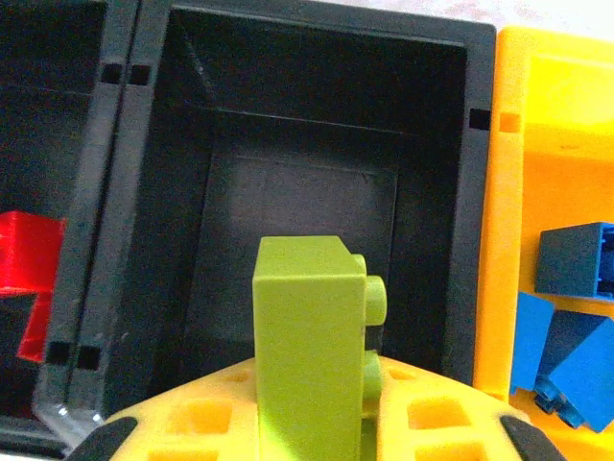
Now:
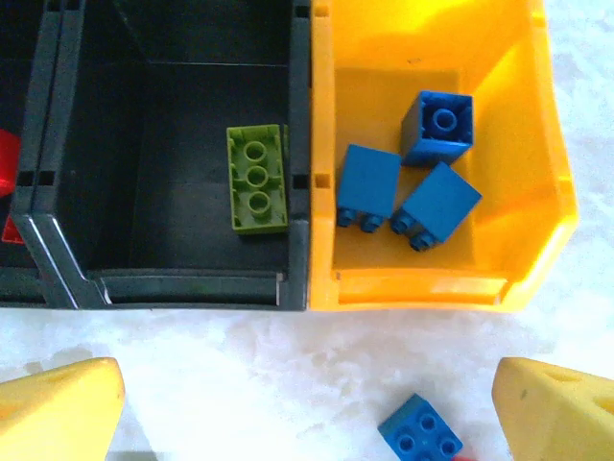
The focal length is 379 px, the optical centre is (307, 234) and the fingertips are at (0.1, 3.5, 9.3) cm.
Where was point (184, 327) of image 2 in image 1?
out of view
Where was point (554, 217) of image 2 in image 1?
out of view
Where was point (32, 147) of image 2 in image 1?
[69, 305]
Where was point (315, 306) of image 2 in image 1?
out of view
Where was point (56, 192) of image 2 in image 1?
[102, 381]
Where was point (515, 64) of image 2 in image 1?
out of view
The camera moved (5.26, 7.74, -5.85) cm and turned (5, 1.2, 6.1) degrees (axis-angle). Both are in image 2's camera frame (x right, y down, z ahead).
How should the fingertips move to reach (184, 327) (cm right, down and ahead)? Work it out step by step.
In image 1: out of view, so can't triangulate
Depth ~ 23.0 cm
Right of the camera = (x - centre x) * depth / focal length = (184 - 307) * 23.0 / 379 = -7.5 cm
Down from the camera = (y - centre y) * depth / focal length = (327 - 234) * 23.0 / 379 = 5.6 cm
From the fingertips = (right, down, depth) - fingertips = (-7.5, 5.6, 23.0) - (0.1, 3.5, 9.3) = (-7.6, 2.1, 13.7) cm
Between the fingers? no
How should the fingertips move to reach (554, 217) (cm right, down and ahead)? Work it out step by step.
In image 1: out of view, so can't triangulate
Depth ~ 17.6 cm
Right of the camera ~ 11.7 cm
Down from the camera ~ -0.8 cm
From the fingertips = (right, down, depth) - fingertips = (11.7, -0.8, 17.6) - (0.1, 3.5, 9.3) = (11.6, -4.3, 8.3) cm
Between the fingers? no
